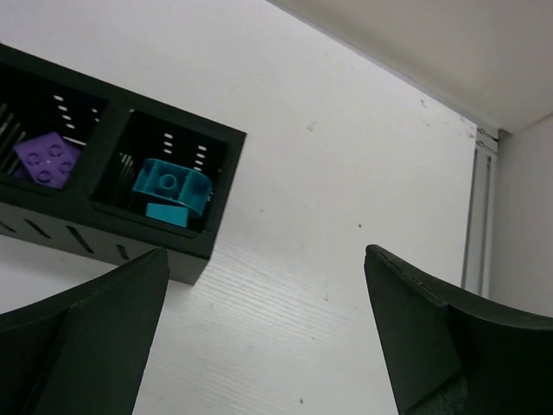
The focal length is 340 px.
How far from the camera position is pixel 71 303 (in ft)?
0.286

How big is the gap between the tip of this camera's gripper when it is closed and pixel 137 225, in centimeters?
11.3

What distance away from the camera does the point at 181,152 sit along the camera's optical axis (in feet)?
0.940

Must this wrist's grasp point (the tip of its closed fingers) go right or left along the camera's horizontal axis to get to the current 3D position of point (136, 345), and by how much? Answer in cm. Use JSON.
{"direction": "left", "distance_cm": 4.3}

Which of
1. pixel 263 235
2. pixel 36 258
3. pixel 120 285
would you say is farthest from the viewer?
pixel 263 235

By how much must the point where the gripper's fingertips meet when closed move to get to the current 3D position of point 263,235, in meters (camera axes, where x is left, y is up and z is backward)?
(0.012, -0.010, -0.235)

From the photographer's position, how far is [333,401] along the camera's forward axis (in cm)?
34.6

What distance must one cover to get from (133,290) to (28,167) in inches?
8.09

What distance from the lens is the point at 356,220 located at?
0.431 metres

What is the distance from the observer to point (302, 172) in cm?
43.1

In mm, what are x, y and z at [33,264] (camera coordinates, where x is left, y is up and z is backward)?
(222, -49, -305)

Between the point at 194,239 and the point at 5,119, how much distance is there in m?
0.178

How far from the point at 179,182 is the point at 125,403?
7.83 inches

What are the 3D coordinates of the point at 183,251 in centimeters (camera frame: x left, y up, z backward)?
(6.3, -2.7, -22.6)

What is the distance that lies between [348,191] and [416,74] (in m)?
0.278

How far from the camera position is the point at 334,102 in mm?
490

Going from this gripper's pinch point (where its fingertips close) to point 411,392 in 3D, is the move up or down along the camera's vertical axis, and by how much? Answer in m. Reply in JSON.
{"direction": "down", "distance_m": 0.033}

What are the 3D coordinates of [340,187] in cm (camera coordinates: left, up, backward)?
(-8.0, 2.9, -44.1)

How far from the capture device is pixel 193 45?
446mm

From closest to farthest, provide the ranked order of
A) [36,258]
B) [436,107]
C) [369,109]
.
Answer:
[36,258] < [369,109] < [436,107]

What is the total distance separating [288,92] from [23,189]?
346mm

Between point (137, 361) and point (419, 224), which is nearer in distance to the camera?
point (137, 361)

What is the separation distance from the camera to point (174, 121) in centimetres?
25.4

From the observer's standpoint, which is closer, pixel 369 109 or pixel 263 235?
pixel 263 235

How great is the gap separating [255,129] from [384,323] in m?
0.347

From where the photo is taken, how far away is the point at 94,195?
22.2 centimetres

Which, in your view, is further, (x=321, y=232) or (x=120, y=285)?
(x=321, y=232)
